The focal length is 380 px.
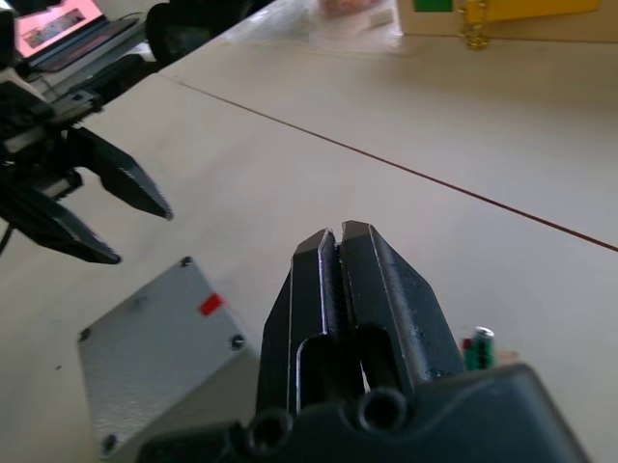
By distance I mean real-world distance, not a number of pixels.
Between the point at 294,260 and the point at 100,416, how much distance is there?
128 millimetres

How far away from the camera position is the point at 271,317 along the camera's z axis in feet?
0.238

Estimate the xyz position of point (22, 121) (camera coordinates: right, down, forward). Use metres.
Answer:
(-0.153, -0.057, 0.199)

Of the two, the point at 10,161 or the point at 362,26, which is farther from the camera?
the point at 362,26

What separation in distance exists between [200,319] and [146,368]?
30mm

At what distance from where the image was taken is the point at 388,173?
28.9 centimetres

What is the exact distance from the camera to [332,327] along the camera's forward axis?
66 mm

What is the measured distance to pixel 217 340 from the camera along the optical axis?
162 mm

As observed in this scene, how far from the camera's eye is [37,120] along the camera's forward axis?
203 millimetres

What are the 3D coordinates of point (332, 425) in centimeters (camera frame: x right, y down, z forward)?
(0.3, 2.9, 5.4)

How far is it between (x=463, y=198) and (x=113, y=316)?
0.727 feet

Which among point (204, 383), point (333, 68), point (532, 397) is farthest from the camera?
point (333, 68)

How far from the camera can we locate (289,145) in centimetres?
37.4

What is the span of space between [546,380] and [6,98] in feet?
0.978

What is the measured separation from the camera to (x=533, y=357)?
0.565 feet

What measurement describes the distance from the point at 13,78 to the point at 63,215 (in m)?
0.078

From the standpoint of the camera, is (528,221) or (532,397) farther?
(528,221)

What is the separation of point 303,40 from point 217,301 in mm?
512

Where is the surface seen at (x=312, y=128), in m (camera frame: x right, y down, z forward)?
(0.003, -0.100, 0.382)

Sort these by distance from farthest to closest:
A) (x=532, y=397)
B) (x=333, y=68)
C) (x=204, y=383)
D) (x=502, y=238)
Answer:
1. (x=333, y=68)
2. (x=502, y=238)
3. (x=204, y=383)
4. (x=532, y=397)

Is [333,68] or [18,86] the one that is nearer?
[18,86]

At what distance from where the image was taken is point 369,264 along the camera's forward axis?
7.2cm

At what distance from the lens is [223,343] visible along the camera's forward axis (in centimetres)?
16.0
